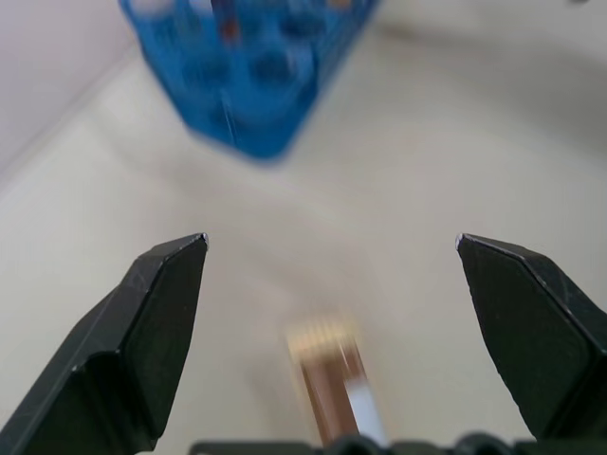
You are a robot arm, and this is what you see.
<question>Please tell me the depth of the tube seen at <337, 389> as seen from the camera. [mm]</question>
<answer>168 millimeters.</answer>
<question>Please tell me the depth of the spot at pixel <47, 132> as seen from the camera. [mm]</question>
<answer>252 millimeters.</answer>
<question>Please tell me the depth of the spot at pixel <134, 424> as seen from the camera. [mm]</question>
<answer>67 millimeters.</answer>
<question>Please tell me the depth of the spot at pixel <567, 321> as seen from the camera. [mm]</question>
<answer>64 millimeters.</answer>
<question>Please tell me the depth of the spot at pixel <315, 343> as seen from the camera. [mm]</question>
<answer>179 millimeters.</answer>
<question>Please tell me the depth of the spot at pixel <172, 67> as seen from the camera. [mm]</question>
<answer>209 millimeters.</answer>
